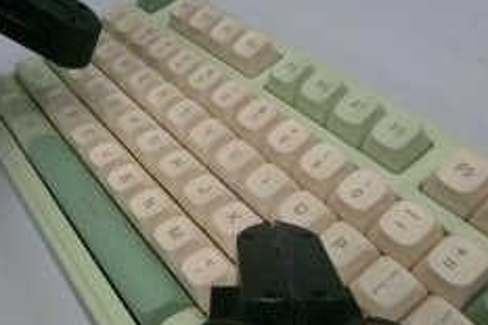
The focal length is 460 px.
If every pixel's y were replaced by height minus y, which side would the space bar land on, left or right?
Left.
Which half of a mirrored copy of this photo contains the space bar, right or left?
Right.
